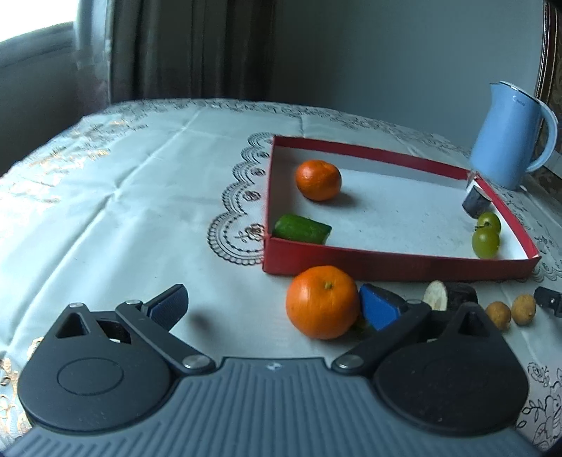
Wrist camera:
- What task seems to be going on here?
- Picking up items and sorting them into a tray
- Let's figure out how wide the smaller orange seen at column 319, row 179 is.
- 4.5 centimetres
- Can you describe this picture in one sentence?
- A black two-fingered gripper reaches over a table with a pale patterned cloth, where oranges and other small items lie in and in front of a red-rimmed tray with a white inside.
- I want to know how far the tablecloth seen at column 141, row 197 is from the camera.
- 23.4 centimetres
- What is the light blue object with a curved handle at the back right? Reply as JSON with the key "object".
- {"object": "pitcher"}
